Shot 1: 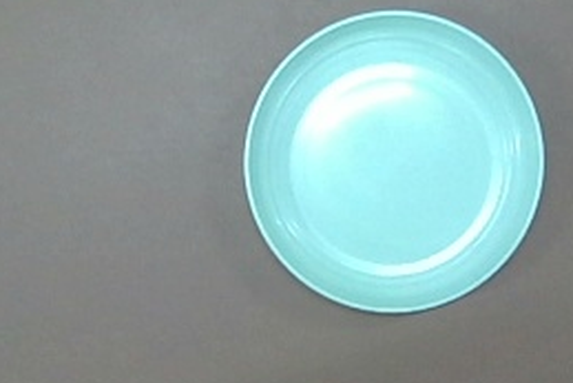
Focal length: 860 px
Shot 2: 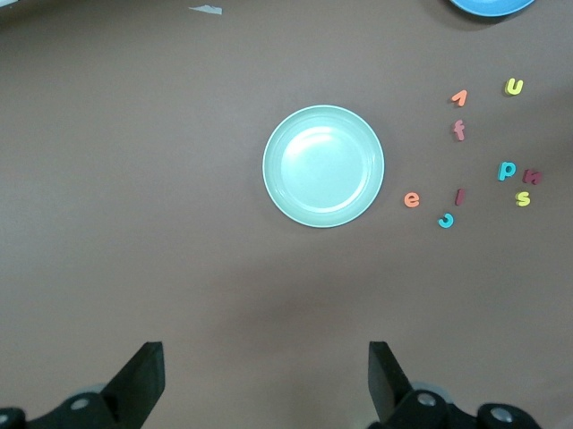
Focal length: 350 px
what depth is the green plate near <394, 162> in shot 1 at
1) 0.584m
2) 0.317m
1
